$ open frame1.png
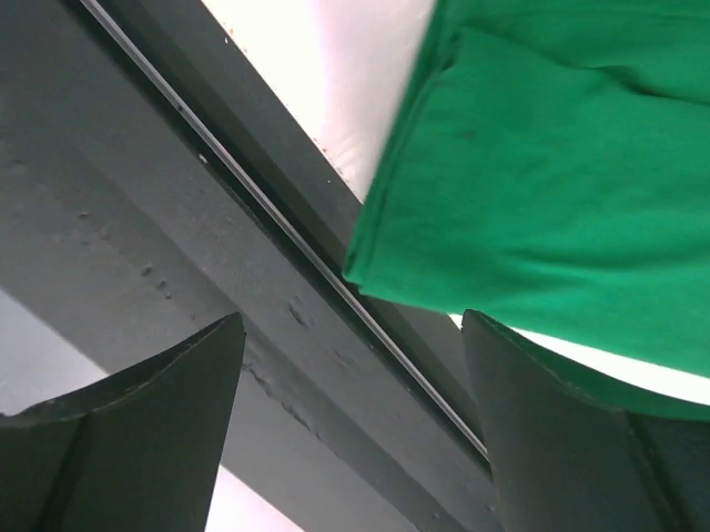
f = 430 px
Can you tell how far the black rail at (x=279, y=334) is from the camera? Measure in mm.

204 millimeters

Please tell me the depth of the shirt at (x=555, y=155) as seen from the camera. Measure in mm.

149 millimeters

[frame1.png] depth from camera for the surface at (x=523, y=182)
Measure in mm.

156 millimeters

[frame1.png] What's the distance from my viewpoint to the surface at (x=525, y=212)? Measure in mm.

161 millimeters

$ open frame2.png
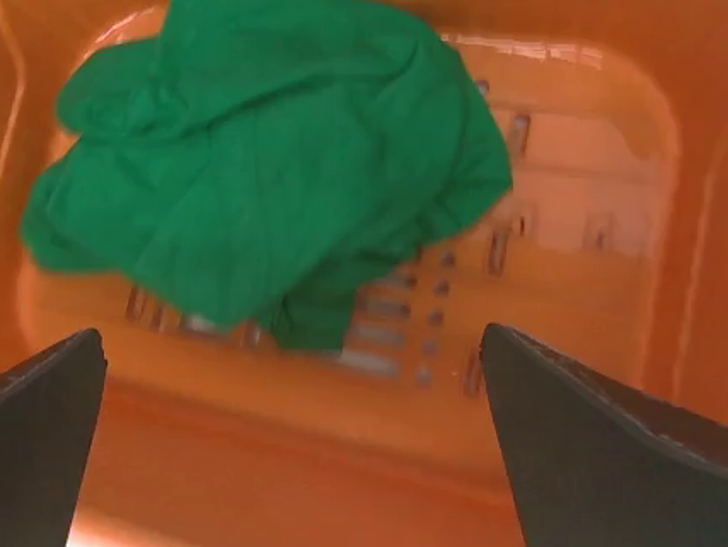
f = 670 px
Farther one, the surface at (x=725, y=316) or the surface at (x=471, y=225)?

The surface at (x=471, y=225)

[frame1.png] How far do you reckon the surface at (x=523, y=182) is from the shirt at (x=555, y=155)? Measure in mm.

14 millimeters

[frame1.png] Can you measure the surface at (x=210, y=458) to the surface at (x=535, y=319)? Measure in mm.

137 millimeters

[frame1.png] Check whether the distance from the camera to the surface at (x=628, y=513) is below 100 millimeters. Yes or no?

Yes

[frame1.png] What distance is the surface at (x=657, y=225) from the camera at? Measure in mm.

156 millimeters

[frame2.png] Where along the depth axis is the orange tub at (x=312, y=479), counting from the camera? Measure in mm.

310 millimeters

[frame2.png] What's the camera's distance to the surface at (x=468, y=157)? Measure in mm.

344 millimeters

